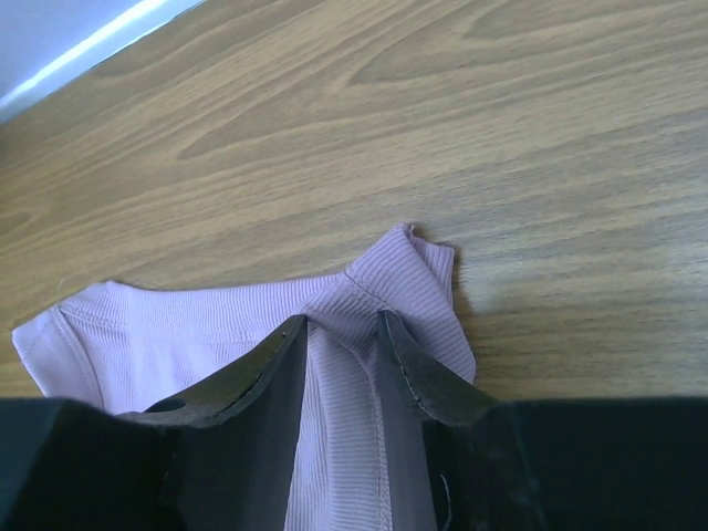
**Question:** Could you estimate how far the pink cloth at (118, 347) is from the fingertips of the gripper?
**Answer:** 5.5in

